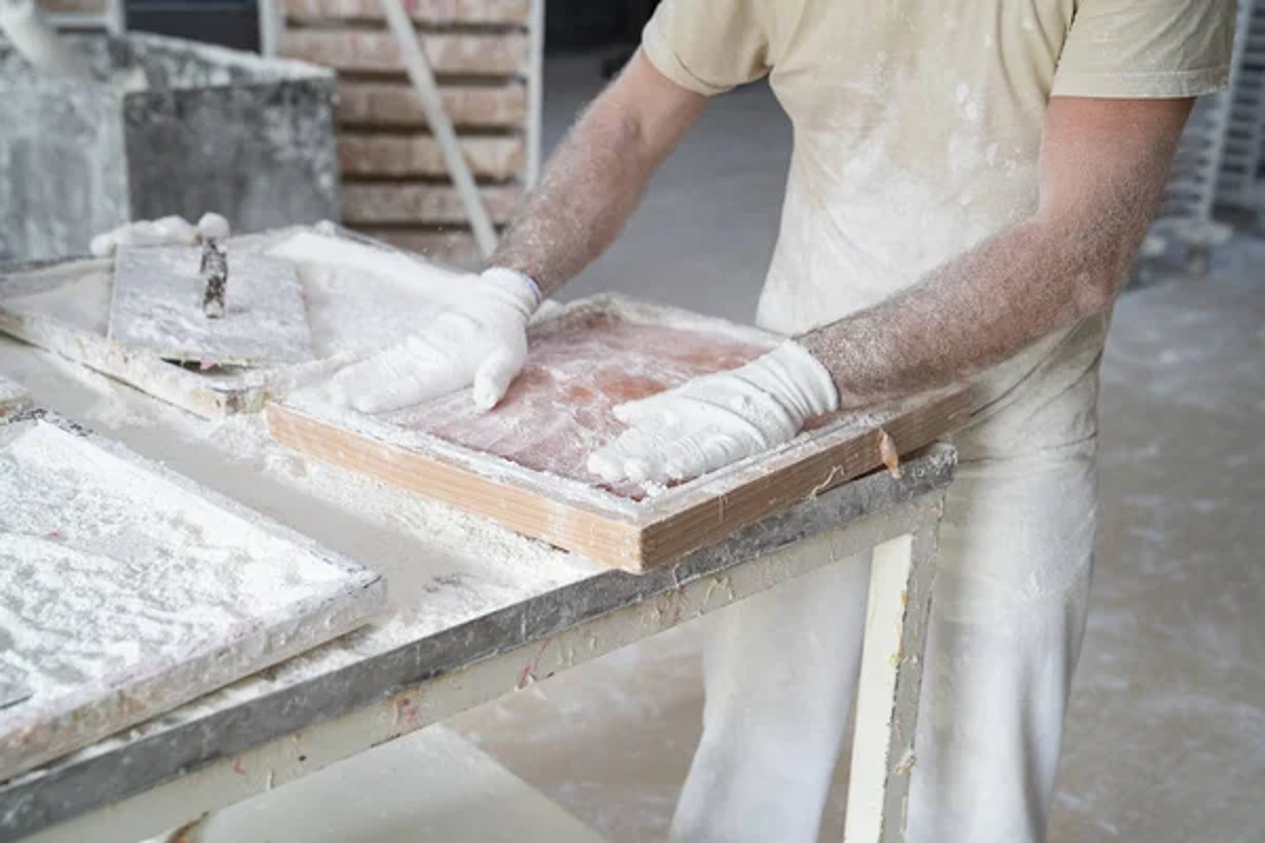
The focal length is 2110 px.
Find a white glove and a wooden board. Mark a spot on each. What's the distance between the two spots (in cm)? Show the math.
White glove: pixel (717, 418), depth ~ 158.0 cm
Wooden board: pixel (578, 418), depth ~ 163.8 cm
Difference across the image ~ 10.6 cm
Depth difference = 163.8 - 158.0 = 5.8 cm
Total distance = sqrt(difference across the image**2 + depth difference**2) = sqrt(10.6**2 + 5.8**2) = 12.1 cm
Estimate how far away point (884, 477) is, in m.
1.644
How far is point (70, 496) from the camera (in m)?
1.516
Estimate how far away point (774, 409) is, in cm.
159.5
